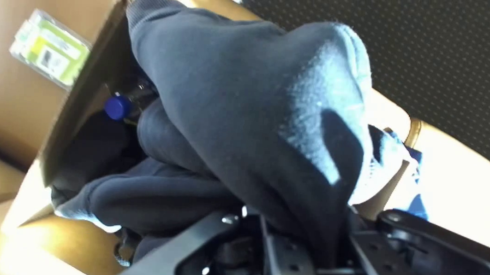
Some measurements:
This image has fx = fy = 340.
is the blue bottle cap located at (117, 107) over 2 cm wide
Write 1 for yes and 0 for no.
1

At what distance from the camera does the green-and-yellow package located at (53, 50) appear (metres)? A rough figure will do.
0.61

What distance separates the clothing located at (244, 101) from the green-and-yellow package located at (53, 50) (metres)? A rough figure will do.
0.62

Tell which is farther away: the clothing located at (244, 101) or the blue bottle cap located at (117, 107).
blue bottle cap

